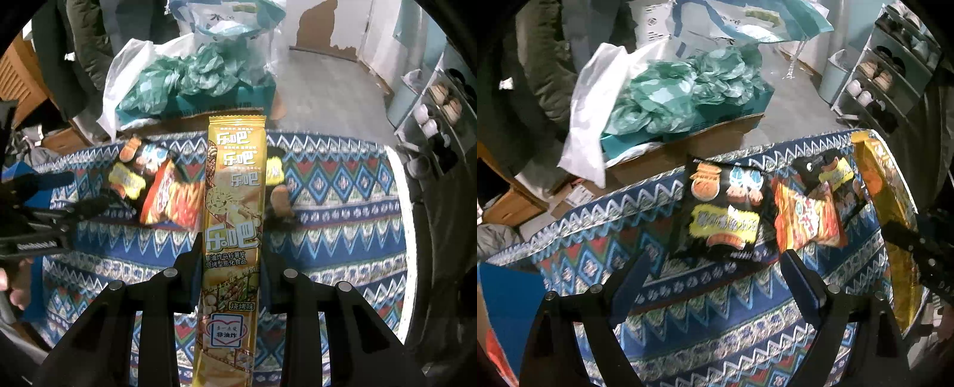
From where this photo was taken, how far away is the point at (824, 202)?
The point at (824, 202) sits about 152 millimetres away.
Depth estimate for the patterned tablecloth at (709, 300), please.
Approximately 164 millimetres.
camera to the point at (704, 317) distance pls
I'd say 156 millimetres.
